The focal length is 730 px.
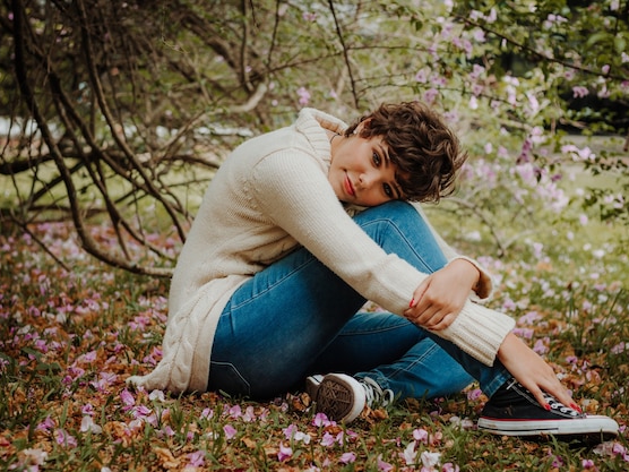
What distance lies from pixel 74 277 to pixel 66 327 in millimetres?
835

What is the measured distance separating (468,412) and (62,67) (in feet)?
11.2

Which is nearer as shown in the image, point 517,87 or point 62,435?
point 62,435

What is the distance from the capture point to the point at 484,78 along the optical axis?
13.0 feet

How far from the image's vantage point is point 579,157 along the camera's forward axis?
12.0ft

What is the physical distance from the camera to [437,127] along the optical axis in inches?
78.8

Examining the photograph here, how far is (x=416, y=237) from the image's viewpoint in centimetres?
193

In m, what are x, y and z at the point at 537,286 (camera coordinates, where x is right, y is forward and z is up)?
(1.19, 3.89, -0.27)

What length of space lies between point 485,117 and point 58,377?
3.27 meters

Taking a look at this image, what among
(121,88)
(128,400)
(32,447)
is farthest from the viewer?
(121,88)

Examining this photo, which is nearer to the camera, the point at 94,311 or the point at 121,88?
the point at 94,311

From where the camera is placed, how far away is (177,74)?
15.5ft

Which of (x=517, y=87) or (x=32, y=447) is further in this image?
(x=517, y=87)

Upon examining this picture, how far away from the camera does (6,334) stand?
8.40ft

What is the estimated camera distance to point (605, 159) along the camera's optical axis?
3.64 m

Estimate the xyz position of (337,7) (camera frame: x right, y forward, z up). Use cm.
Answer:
(14, 432, 135)

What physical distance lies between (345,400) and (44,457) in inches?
28.9

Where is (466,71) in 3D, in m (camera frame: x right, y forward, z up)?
(0.75, 3.62, 0.81)

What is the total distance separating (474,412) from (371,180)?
2.40ft

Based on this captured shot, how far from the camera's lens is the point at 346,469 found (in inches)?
64.7

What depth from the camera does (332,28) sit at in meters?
3.91

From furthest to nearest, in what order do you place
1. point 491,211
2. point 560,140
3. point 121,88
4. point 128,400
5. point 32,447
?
1. point 491,211
2. point 121,88
3. point 560,140
4. point 128,400
5. point 32,447

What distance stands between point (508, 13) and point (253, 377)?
183cm
